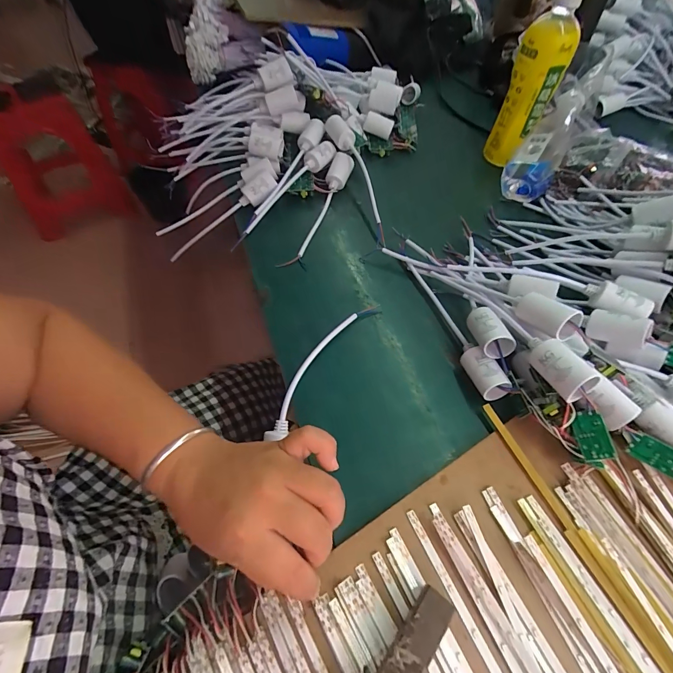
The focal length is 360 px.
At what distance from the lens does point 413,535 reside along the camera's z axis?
26.4cm

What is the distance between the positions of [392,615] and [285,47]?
718 mm

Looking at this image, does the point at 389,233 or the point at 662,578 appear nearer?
the point at 662,578

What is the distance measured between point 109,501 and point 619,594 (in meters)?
0.451

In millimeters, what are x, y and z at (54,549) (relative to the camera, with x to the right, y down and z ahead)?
(-152, 115, 201)

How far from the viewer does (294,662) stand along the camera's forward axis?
0.753 feet

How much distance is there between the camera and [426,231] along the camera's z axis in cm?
65.9

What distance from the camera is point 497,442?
0.302m

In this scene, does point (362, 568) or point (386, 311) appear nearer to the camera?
point (362, 568)

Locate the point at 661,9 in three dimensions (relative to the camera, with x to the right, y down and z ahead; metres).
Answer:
(0.535, -0.539, 0.566)

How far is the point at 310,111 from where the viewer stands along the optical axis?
55.4 cm

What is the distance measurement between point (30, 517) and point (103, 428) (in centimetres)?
7.8

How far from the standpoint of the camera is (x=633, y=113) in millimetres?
650

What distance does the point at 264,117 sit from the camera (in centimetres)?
54.3

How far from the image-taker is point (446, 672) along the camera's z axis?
223 millimetres

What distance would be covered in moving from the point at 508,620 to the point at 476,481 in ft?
0.274

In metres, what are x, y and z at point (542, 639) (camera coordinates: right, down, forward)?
(0.130, 0.189, 0.230)

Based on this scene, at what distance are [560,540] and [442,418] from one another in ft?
0.380

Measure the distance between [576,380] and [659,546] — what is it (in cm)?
13.0

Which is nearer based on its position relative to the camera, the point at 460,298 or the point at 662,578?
the point at 662,578

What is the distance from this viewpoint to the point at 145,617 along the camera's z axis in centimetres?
28.3

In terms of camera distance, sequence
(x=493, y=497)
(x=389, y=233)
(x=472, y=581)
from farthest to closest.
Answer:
(x=389, y=233), (x=493, y=497), (x=472, y=581)

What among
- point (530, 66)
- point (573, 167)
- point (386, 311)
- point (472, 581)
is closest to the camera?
point (472, 581)
